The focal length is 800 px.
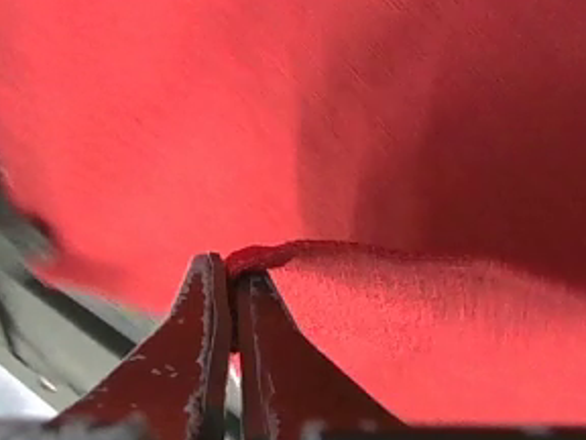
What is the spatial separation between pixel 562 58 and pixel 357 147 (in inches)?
2.18

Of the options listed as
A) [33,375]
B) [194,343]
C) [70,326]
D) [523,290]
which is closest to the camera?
[194,343]

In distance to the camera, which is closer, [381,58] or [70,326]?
[381,58]

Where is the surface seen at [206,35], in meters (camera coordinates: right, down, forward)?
(-0.021, -0.045, 0.190)

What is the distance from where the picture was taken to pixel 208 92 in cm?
20.3

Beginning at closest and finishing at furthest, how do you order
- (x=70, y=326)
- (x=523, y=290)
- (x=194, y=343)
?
(x=194, y=343), (x=523, y=290), (x=70, y=326)

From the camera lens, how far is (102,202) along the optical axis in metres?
0.265

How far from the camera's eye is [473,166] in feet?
0.545

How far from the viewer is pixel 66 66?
231mm

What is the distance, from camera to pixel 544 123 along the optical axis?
0.492 ft

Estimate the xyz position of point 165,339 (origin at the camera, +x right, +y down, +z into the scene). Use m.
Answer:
(-0.016, 0.015, 0.102)

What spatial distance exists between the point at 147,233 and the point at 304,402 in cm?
18.5

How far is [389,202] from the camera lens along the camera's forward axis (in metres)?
0.188

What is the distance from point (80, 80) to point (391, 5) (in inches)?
4.42

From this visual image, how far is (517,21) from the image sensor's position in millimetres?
140

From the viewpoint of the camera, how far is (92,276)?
0.978 feet

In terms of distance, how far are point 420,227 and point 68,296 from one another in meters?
0.227

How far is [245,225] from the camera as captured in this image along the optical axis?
228 mm

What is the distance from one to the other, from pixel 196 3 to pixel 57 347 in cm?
27.0

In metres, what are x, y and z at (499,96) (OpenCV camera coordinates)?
(0.039, -0.023, 0.152)

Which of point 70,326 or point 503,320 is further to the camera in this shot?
point 70,326

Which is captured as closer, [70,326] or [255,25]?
[255,25]

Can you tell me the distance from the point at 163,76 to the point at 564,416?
131mm
